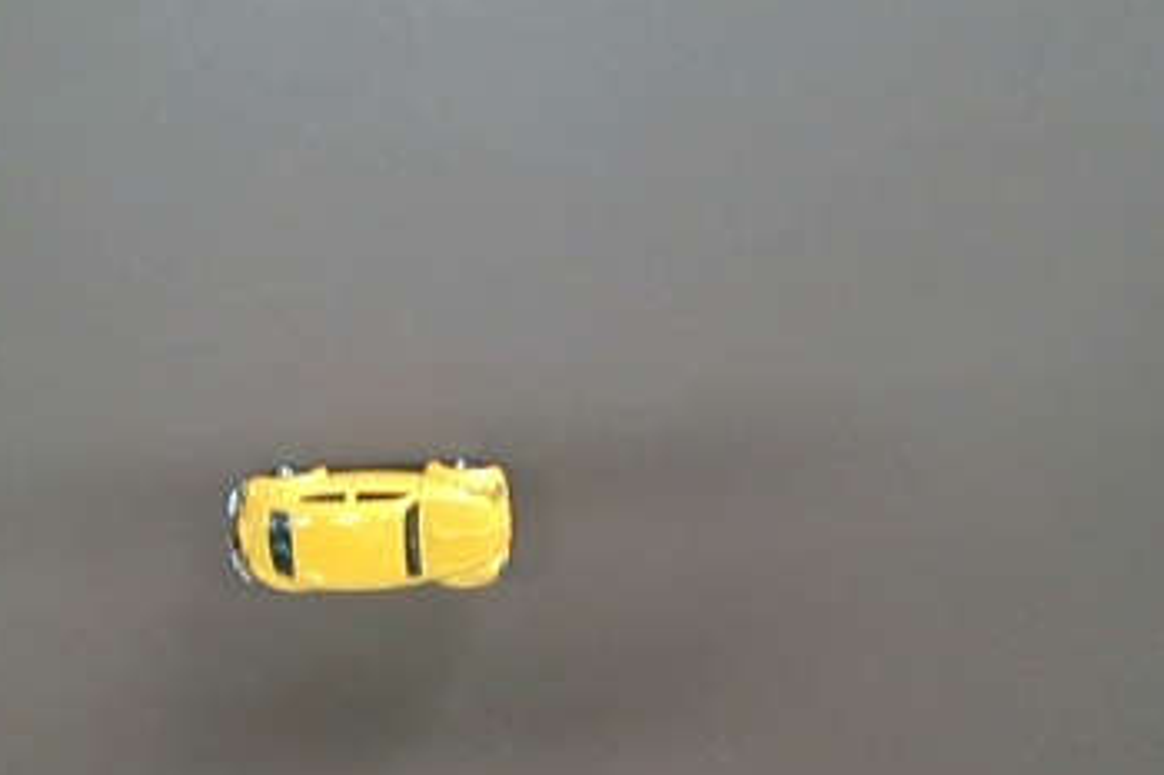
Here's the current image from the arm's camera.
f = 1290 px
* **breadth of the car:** 46 millimetres
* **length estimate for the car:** 109 millimetres
